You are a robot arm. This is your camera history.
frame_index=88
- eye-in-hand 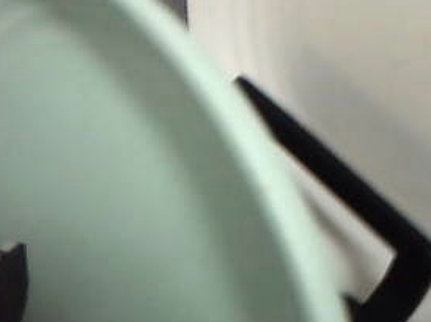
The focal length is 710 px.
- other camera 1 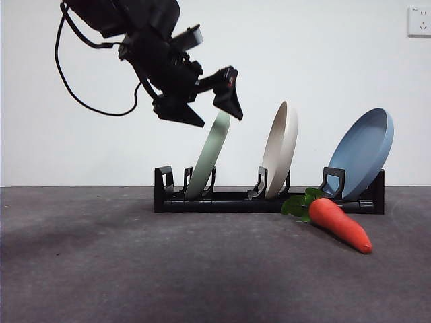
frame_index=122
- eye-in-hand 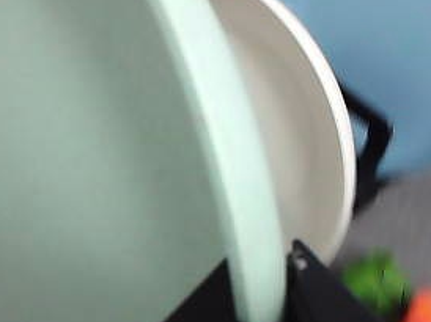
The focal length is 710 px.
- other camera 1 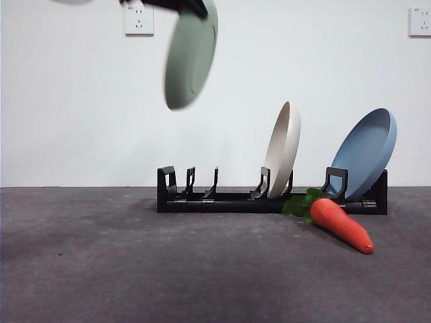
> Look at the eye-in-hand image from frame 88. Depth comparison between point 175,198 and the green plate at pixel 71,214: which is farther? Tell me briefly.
The green plate at pixel 71,214.
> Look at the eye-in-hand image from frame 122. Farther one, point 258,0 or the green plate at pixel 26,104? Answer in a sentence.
Point 258,0 is deeper.
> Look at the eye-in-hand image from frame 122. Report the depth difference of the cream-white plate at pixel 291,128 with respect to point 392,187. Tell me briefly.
Close to -16.6 cm.
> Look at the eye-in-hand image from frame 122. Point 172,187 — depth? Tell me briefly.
16.8 cm or so.
